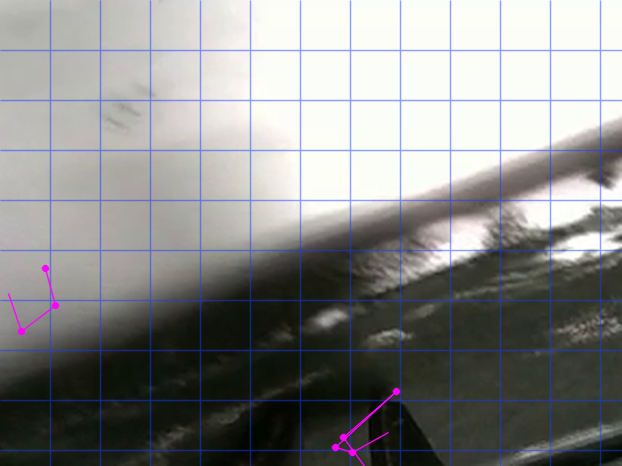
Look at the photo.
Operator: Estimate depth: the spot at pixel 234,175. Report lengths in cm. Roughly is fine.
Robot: 8 cm or so.
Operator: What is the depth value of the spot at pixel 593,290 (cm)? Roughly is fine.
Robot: Its depth is about 12 cm.
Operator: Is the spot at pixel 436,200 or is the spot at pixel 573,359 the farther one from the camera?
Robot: I'd go with the spot at pixel 573,359.
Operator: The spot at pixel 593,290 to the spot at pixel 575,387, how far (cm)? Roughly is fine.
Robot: About 4 cm, straight-line.
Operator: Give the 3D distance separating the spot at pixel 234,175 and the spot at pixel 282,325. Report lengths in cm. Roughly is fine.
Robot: About 3 cm apart.
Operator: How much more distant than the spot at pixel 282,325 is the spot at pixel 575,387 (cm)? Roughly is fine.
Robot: Roughly 4 cm.
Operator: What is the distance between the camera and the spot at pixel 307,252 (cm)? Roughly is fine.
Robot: I'd say 10 cm.
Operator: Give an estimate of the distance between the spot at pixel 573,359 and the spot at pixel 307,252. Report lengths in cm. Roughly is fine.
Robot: Close to 7 cm.
